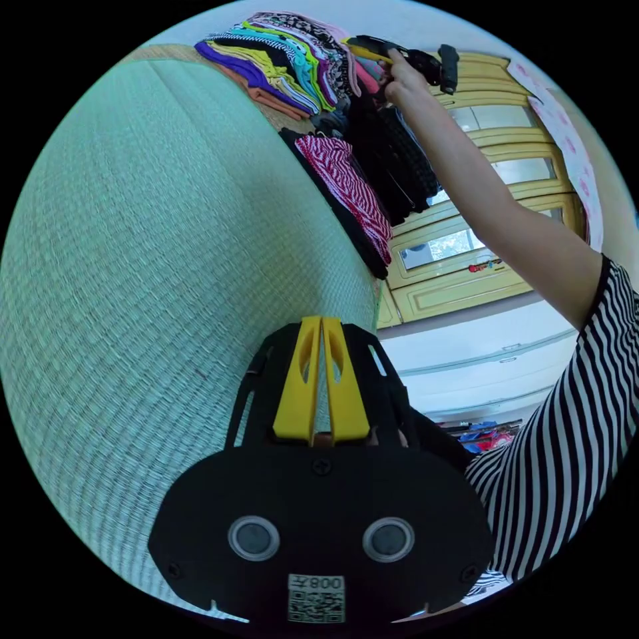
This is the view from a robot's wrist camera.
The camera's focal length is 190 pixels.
- Camera-to-spot at pixel (329,303) range in cm?
- 20.4 centimeters
- The spot at pixel (285,474) or the spot at pixel (296,248), farther from camera?
- the spot at pixel (296,248)
- does the spot at pixel (252,327) exceed 15 centimeters in distance from the camera
(Y/N)
- N
- Distance from camera: which is greater, the spot at pixel (318,289) or the spot at pixel (341,267)?
- the spot at pixel (341,267)
- I'm wondering how far the spot at pixel (333,294) is from the spot at pixel (341,267). (Unit: cm)
- 6.1 centimeters
